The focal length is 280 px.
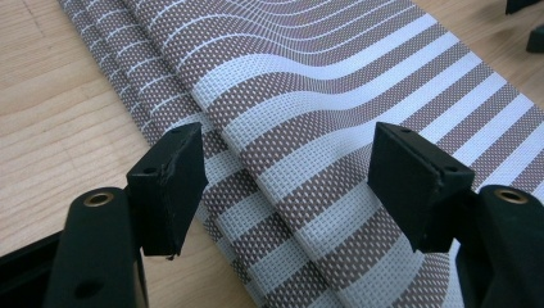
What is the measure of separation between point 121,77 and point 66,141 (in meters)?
0.05

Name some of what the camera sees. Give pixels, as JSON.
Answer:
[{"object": "mat", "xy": [334, 128]}]

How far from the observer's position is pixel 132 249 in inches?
2.19

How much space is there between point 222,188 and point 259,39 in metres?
0.08

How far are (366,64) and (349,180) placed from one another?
0.12m

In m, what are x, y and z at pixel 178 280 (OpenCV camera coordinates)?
(-0.044, 0.060, 0.132)

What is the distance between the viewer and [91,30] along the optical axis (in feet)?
0.54

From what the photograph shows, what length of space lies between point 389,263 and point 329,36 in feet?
0.53

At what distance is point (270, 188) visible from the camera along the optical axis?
0.372 ft

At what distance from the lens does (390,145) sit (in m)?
0.10

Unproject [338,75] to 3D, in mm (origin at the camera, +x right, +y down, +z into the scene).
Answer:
(45, -54, 189)

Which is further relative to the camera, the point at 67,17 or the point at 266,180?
the point at 67,17

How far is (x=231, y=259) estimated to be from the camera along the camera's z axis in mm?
134

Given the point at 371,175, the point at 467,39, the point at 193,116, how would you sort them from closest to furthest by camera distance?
the point at 371,175
the point at 193,116
the point at 467,39

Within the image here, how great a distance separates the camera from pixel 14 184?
0.14 metres

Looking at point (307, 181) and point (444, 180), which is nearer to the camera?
point (444, 180)

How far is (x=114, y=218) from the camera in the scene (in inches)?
2.49

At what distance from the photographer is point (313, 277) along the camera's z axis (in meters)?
0.12
